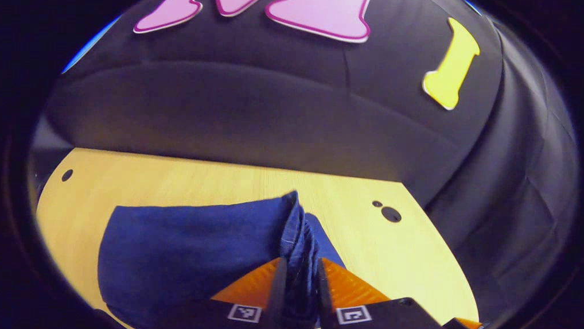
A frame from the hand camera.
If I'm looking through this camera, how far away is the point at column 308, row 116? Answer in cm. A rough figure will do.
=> 30cm
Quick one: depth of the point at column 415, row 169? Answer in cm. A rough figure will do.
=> 43cm
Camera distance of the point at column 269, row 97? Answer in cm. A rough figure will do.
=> 27cm
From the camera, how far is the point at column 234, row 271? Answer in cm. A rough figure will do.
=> 14cm
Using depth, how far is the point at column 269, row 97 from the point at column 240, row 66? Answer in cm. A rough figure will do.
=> 7cm
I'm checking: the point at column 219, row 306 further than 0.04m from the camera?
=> yes
